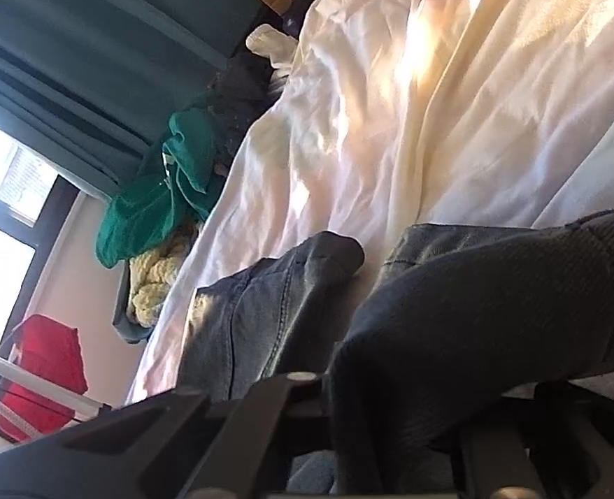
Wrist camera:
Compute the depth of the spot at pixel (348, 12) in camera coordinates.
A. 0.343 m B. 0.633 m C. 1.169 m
B

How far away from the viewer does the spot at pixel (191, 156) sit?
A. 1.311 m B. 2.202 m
A

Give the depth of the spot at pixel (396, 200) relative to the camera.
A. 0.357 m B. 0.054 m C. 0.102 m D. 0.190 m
A

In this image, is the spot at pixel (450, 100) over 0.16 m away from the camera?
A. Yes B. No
A

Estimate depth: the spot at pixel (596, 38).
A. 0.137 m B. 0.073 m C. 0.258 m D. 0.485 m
C

